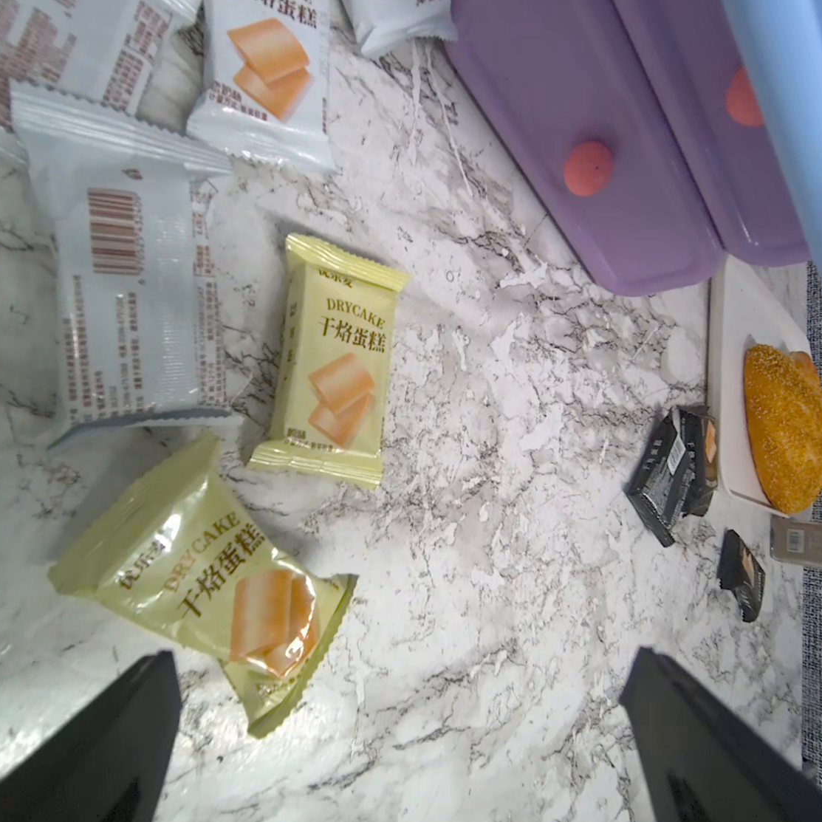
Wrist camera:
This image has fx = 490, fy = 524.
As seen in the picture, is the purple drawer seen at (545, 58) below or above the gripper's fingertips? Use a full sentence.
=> In the picture, the purple drawer seen at (545, 58) is above the gripper's fingertips.
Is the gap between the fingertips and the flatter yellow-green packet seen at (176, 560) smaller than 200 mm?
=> yes
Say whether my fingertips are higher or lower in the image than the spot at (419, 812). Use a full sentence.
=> The fingertips are higher in the image.
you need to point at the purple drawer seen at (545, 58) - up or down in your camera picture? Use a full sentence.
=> For the jaws to point directly at the purple drawer seen at (545, 58), the camera frame direction is up.
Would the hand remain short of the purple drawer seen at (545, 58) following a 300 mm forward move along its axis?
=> no
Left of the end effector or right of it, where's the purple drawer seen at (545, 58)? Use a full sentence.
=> In this image, the purple drawer seen at (545, 58) sits on the gripper's right.
